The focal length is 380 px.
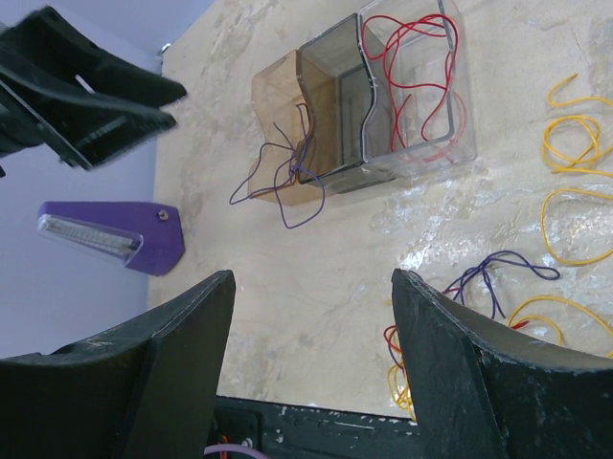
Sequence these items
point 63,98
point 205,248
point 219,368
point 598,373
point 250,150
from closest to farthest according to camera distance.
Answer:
point 598,373
point 219,368
point 63,98
point 250,150
point 205,248

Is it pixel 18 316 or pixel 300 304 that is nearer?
pixel 300 304

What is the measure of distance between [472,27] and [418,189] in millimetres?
160

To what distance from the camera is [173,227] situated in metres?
0.647

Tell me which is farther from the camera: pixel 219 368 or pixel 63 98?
pixel 63 98

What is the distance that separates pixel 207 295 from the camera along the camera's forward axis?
4.52 inches

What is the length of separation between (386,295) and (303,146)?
175 mm

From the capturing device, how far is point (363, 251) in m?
0.395

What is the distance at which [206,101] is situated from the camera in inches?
26.40

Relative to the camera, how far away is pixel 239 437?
1.528 ft

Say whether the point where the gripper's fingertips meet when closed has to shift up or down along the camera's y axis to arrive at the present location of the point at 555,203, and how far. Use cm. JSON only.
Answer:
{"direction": "up", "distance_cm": 4.2}

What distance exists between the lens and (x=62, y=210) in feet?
1.782

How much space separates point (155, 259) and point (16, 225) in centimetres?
24.8

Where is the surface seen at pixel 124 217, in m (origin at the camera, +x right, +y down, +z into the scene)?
(-0.302, -0.028, 0.598)

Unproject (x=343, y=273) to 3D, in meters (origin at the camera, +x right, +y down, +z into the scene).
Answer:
(0.032, 0.042, 0.408)

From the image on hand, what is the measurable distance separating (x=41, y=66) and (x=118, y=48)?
65.3 cm

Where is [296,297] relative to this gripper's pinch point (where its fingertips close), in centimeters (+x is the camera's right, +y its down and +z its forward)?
(-2.0, 5.7, 30.0)

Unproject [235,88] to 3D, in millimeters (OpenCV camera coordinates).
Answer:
(-129, -240, 612)

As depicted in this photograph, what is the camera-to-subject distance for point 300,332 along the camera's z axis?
0.437 meters

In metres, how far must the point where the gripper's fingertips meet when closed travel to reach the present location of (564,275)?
0.222

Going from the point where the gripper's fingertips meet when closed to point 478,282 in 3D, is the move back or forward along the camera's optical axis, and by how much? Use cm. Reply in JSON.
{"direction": "forward", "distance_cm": 16.3}

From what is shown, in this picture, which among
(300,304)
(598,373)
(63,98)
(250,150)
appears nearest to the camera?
(598,373)

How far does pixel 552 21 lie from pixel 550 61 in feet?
0.114

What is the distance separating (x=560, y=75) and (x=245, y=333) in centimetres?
43.7

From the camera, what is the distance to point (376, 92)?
36.1 cm

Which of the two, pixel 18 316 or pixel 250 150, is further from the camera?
pixel 18 316

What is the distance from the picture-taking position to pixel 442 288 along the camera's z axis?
333mm
